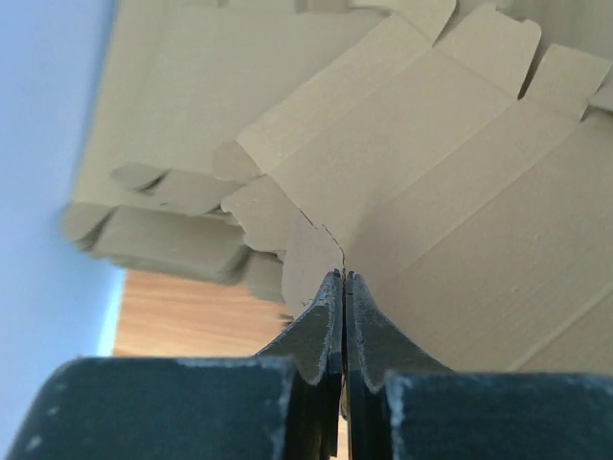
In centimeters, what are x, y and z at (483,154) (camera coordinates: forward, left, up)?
(28.4, -12.6, 5.4)

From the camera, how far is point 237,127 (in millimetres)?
389

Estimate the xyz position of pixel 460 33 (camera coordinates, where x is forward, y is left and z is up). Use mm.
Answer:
(317, -122, 156)

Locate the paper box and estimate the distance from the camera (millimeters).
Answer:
(435, 163), 291 millimeters

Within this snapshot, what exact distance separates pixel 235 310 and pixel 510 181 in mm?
270

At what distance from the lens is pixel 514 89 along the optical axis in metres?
0.295

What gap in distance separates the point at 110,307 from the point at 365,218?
13.02 inches

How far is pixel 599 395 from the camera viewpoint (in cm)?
3.0

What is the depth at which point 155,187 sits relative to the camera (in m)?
0.401

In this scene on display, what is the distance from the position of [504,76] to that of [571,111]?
0.056m

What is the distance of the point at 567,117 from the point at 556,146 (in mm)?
25

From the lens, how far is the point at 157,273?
449mm

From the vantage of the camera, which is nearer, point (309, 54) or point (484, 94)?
point (484, 94)

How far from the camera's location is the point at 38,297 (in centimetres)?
45.6

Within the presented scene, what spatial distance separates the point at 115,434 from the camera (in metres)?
0.032

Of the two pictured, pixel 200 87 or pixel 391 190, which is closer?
pixel 391 190

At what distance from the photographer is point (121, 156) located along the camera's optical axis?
1.470 feet

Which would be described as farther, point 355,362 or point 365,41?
point 365,41
